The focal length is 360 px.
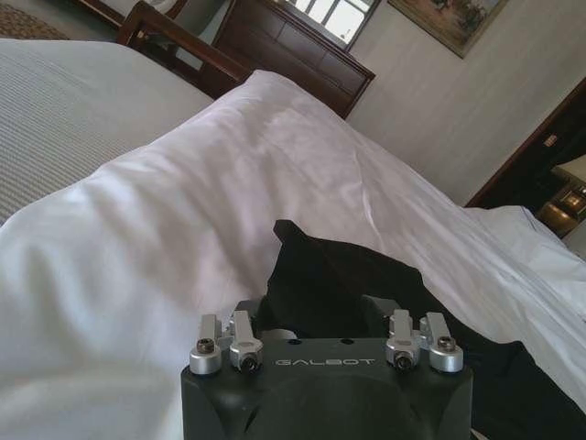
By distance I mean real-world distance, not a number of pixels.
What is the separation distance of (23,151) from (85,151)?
0.318 ft

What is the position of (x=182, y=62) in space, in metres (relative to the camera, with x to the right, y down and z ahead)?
(-0.926, -1.336, 2.963)

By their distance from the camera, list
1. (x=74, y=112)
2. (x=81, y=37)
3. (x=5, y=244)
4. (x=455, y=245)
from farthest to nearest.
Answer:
(x=81, y=37) → (x=455, y=245) → (x=74, y=112) → (x=5, y=244)

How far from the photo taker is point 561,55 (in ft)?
9.78

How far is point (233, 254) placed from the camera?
29.7 centimetres

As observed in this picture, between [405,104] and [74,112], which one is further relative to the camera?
[405,104]

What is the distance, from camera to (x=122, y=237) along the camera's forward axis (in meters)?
0.23

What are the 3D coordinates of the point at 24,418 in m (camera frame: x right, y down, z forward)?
(-0.099, 0.071, 0.131)

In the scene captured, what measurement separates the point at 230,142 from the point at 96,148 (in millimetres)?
290

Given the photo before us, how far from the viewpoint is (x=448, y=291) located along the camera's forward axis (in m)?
0.51

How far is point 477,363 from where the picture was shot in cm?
39.0

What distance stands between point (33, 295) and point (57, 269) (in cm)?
2.0

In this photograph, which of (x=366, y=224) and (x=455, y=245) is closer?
(x=366, y=224)

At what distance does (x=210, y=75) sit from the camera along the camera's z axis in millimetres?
2665

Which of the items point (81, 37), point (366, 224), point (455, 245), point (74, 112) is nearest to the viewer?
point (366, 224)

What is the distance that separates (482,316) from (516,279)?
364 millimetres

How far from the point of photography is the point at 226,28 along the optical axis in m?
2.59

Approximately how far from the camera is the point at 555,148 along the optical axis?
3122mm

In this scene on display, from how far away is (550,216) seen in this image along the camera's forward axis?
2235 millimetres

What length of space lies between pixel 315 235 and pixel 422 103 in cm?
320.1

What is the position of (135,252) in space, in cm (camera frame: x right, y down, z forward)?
(-9.9, 1.7, 22.3)

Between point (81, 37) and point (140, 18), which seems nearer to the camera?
point (140, 18)

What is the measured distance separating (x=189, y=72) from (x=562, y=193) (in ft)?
9.38
